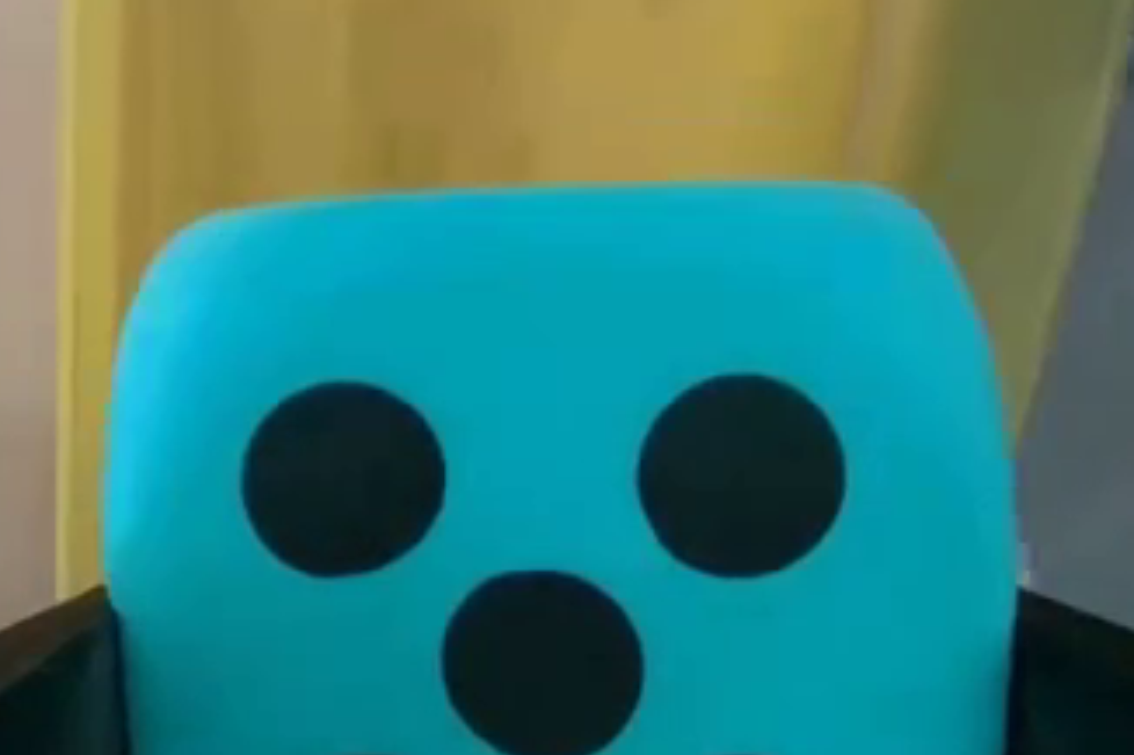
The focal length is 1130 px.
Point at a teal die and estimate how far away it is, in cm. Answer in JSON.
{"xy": [533, 628], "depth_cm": 9.3}
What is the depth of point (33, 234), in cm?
22.6
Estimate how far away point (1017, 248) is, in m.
0.230
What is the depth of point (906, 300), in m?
0.091
